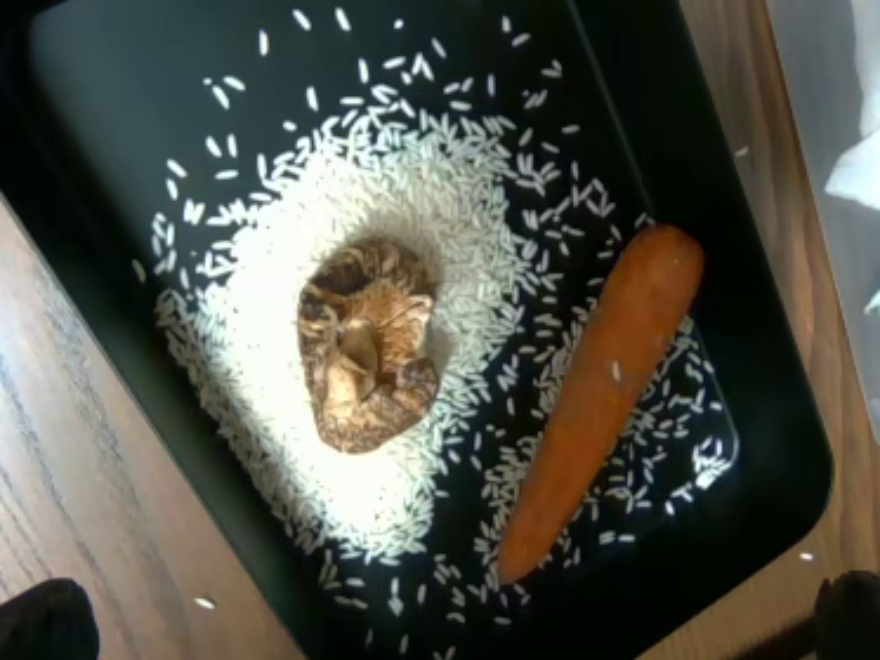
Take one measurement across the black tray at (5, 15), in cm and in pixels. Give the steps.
Physical span ~ 19.6 cm
Edges: (138, 403), (688, 45)
Span in pixels = sqrt((688 - 138)**2 + (403 - 45)**2) = 656 px
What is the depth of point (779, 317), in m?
0.255
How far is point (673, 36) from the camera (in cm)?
23.0
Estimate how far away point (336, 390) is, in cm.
22.8
